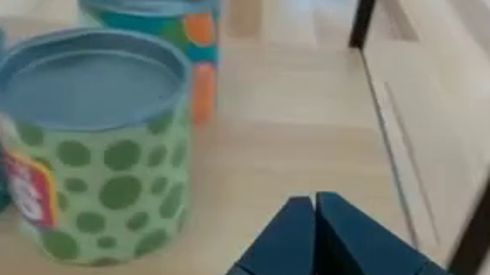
Depth to the green-dotted can at (89,87), please. Use millimetres. Number only.
194

Need the green-dotted can at (89,87)'s length. Use millimetres. Number only.
86

More than 32 mm wide: is that true of the green-dotted can at (89,87)?
Yes

